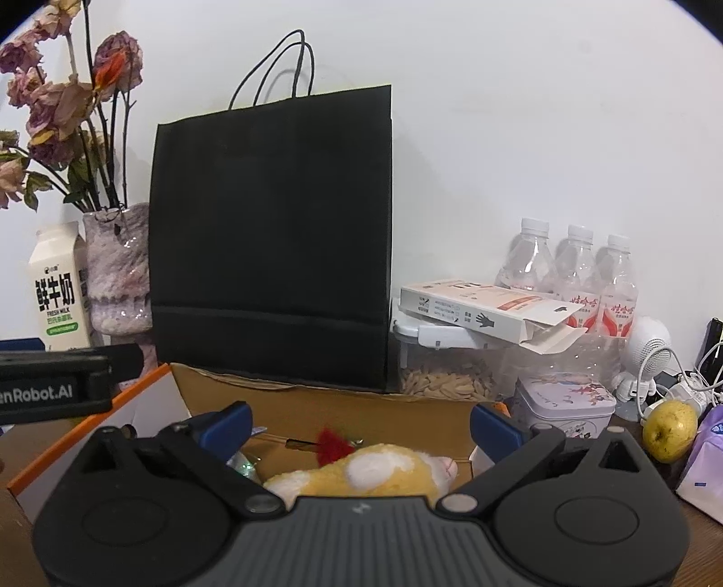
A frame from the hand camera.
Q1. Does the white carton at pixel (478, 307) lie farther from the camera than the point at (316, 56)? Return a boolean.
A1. false

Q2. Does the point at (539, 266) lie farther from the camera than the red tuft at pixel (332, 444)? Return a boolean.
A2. true

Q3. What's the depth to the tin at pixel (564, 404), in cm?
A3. The depth is 27.0 centimetres.

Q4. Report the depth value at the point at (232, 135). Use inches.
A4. 10.0 inches, roughly.

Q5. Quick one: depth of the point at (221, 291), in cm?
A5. It's 29.8 centimetres away.

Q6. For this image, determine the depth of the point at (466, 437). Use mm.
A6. I'd estimate 279 millimetres.

